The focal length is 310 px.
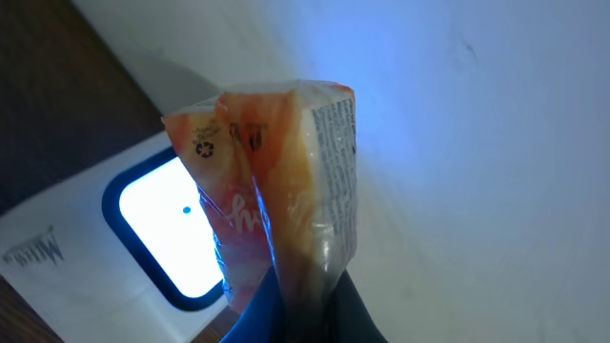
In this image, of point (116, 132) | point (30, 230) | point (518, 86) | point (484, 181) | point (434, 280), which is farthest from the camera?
point (434, 280)

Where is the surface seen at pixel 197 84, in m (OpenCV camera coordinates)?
(-0.072, -0.059, 0.211)

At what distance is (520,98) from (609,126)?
0.141ft

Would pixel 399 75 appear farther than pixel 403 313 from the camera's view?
No

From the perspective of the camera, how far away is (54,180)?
0.576 ft

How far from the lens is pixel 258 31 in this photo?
0.179 meters

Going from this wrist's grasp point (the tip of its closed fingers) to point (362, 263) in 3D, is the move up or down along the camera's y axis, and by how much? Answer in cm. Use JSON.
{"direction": "down", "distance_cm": 4.2}

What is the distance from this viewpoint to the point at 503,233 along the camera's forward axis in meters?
0.197

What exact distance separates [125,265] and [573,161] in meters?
0.225

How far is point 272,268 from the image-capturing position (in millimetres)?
86

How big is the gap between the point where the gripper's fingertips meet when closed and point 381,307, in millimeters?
216

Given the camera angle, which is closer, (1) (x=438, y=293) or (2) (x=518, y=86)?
(2) (x=518, y=86)

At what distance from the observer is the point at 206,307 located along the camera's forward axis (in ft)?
0.496

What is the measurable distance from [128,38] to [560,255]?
31.7 centimetres

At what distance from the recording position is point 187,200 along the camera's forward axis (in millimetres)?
155

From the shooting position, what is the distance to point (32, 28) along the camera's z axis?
19.1 cm

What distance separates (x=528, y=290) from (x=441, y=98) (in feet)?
0.510

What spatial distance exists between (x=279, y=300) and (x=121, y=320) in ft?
0.327

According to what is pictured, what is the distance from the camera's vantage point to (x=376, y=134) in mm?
191

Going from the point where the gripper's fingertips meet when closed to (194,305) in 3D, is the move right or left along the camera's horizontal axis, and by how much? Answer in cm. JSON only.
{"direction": "left", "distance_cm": 5.1}

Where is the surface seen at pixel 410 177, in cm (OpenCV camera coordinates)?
(6.9, 0.5, 19.8)

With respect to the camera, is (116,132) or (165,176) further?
(116,132)

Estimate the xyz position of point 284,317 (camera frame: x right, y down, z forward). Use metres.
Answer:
(-0.004, 0.036, 0.074)

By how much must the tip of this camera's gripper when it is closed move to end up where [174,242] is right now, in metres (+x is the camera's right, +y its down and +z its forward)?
(-0.061, 0.000, 0.052)

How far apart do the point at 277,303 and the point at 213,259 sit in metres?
0.097

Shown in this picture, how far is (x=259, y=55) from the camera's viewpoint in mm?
187

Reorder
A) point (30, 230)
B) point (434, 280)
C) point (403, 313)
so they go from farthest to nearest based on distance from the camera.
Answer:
point (403, 313) → point (434, 280) → point (30, 230)
